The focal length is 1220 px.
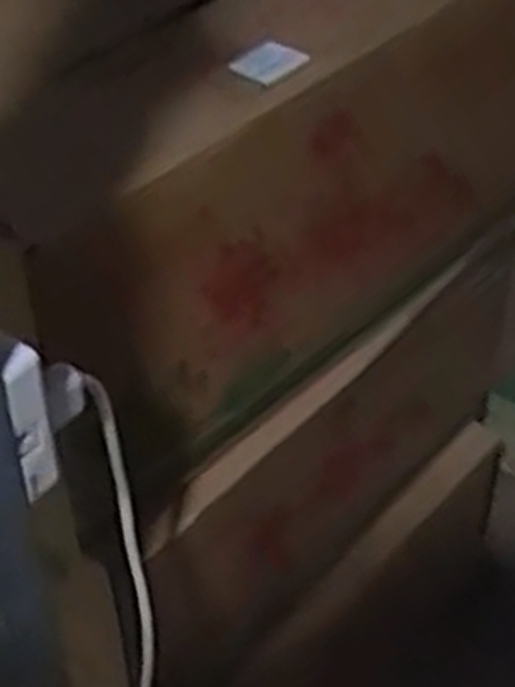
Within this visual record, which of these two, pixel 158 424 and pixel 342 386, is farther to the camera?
pixel 342 386

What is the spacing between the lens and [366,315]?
3.433 ft

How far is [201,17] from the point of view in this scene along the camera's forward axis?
916 millimetres

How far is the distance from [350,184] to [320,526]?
0.372 metres

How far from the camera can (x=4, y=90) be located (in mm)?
904

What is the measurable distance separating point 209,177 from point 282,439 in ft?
0.955

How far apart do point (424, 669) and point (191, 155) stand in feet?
2.562

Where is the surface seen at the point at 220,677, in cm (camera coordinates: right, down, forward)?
(-3.5, 30.9, 112.8)

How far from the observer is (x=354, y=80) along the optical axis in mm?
889

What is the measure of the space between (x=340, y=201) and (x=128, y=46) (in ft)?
0.660

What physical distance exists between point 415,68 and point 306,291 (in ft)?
0.620

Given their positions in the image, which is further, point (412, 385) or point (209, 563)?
point (412, 385)

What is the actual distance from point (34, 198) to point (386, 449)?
0.613 meters

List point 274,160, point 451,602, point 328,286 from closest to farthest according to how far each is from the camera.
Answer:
1. point 274,160
2. point 328,286
3. point 451,602

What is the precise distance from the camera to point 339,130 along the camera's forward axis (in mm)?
904

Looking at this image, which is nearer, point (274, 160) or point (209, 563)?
point (274, 160)

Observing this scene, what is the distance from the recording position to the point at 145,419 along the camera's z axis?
865 mm

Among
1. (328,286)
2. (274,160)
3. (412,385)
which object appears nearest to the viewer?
(274,160)

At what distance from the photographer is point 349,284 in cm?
99.6

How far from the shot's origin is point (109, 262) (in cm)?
77.6

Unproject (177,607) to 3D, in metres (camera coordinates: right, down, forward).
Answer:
(-0.063, 0.209, 0.962)

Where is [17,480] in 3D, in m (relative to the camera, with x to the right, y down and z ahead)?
(-0.122, 0.069, 0.615)

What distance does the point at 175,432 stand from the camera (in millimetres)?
895
